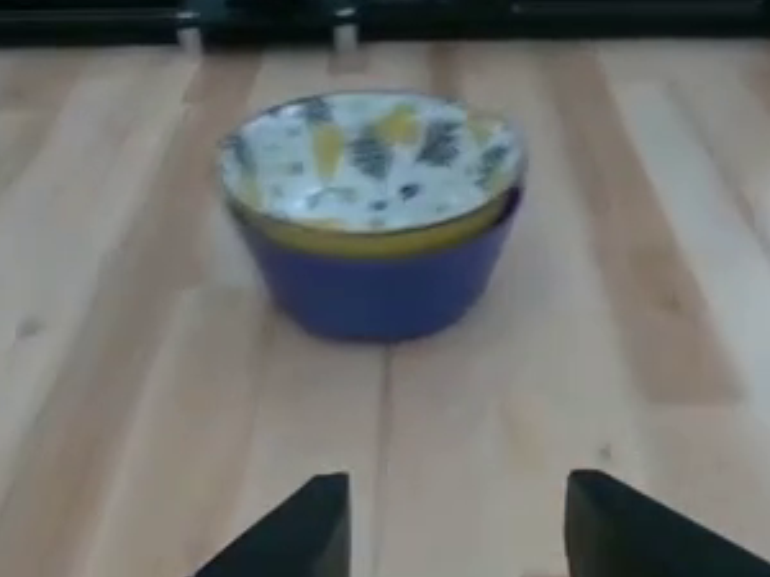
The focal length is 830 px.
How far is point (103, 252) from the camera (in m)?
0.39
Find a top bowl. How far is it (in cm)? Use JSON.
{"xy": [365, 173], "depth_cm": 37.7}
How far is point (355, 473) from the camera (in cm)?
27.8
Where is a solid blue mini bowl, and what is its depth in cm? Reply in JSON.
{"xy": [360, 298], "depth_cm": 30.5}
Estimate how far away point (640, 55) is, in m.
0.56
